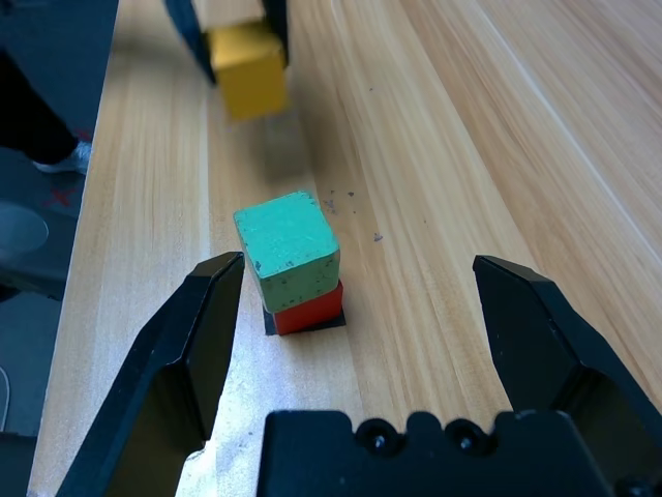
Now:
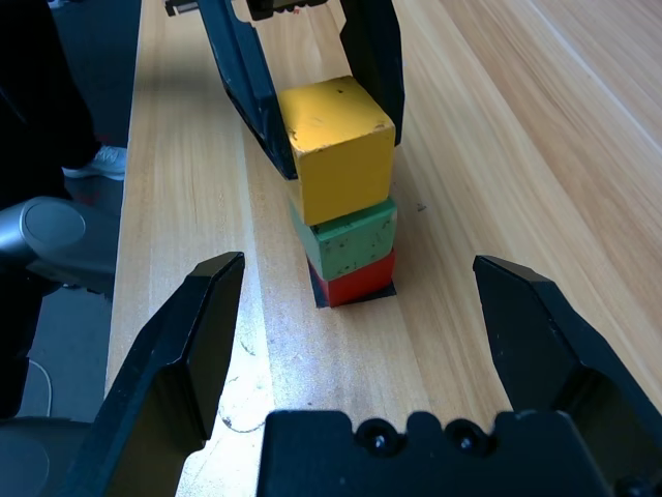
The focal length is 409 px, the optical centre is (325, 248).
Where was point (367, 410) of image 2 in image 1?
hidden
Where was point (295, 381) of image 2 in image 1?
[238, 409]
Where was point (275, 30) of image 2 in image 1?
hidden
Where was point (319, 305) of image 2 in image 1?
[268, 333]
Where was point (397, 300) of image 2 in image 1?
[346, 331]
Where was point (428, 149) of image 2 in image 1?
[390, 178]
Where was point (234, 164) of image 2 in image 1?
[196, 182]
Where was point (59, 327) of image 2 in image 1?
[23, 327]
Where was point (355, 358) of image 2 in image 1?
[299, 388]
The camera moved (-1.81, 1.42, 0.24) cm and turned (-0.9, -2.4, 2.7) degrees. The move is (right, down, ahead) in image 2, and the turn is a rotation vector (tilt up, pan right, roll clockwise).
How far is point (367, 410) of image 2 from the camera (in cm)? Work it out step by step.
Same point in image 1: hidden, so can't triangulate
Estimated depth ≈ 21.2 cm
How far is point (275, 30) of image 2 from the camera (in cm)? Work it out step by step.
Same point in image 1: hidden, so can't triangulate
Estimated depth ≈ 40.6 cm
